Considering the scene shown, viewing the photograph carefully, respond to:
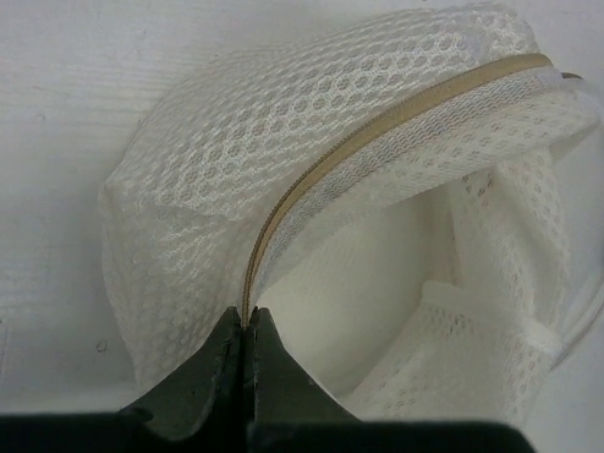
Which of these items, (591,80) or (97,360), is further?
(591,80)

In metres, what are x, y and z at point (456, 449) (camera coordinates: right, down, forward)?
(0.011, 0.015, 0.033)

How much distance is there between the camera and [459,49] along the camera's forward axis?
0.138 meters

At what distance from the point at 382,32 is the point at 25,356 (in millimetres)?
162

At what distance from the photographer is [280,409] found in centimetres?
7.4

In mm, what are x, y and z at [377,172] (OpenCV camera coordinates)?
(22, -16, 140)

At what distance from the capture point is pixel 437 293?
219mm

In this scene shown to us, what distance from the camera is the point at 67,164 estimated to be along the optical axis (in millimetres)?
166

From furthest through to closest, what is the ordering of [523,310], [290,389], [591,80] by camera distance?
[591,80] > [523,310] > [290,389]

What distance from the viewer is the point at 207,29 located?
0.601ft

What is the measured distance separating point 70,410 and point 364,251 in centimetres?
13.8

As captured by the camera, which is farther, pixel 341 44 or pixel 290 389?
pixel 341 44

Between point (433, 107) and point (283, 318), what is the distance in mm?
112

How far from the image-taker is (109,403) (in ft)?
0.586

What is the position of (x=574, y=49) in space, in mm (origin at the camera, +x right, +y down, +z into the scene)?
(152, -99, 272)

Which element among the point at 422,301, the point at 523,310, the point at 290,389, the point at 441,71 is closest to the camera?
the point at 290,389

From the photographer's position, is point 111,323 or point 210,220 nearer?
point 210,220

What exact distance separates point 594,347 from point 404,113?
254 millimetres

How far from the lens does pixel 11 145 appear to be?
158 mm

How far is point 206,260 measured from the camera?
5.55 inches

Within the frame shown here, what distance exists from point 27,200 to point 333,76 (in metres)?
0.112

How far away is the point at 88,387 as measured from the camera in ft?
0.574

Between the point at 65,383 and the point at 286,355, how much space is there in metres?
0.113
